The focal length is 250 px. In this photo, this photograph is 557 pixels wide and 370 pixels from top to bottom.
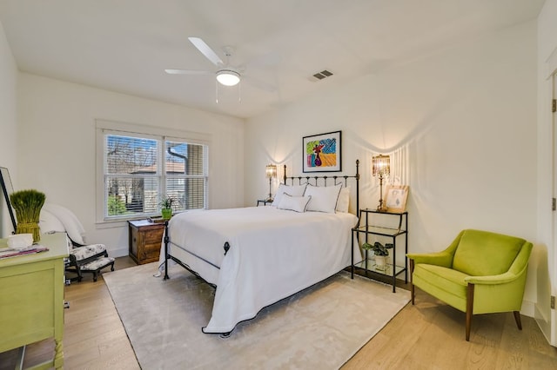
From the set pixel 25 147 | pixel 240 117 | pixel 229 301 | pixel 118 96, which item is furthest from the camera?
pixel 240 117

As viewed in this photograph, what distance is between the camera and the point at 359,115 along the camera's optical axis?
12.9 ft

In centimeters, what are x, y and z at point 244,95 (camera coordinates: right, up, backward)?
(-61, 163, -455)

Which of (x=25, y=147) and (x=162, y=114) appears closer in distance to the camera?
(x=25, y=147)

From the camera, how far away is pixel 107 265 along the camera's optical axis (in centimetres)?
359

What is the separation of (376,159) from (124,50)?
3531 mm

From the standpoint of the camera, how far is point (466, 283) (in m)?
2.17

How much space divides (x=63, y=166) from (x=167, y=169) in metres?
1.62

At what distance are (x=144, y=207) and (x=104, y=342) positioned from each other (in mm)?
3139

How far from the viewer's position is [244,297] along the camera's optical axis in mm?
2311

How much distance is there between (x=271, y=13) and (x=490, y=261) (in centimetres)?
322

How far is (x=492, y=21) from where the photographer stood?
2.52 meters

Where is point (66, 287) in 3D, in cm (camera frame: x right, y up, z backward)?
(-267, -130, -317)

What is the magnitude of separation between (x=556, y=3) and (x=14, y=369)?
16.5 feet

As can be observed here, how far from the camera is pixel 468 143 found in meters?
2.89

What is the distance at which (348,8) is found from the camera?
2.30 metres

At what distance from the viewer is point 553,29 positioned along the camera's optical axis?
2.10 m

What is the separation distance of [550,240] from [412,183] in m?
1.40

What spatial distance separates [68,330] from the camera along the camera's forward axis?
2283 mm

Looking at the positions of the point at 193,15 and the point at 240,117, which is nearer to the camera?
the point at 193,15

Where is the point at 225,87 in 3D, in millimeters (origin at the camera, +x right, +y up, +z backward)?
(-879, 1635, -4195)

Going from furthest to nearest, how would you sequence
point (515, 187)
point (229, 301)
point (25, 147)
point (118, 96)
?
1. point (118, 96)
2. point (25, 147)
3. point (515, 187)
4. point (229, 301)

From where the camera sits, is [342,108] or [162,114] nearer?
[342,108]
